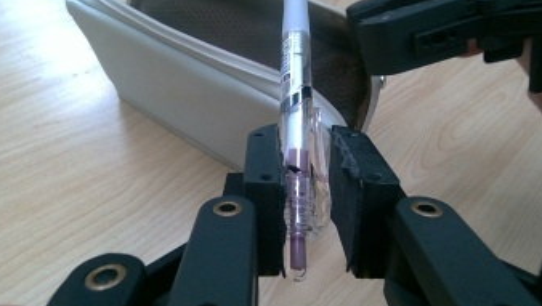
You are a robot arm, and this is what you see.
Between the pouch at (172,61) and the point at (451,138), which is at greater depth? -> The point at (451,138) is the more distant one.
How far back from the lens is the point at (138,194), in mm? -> Looks like 241 mm.
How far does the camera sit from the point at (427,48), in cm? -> I'd say 13.6 cm.
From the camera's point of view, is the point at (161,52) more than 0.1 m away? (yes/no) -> yes
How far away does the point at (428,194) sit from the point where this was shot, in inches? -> Approximately 10.4 in.
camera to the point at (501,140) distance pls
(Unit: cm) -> 31.0 cm from the camera.
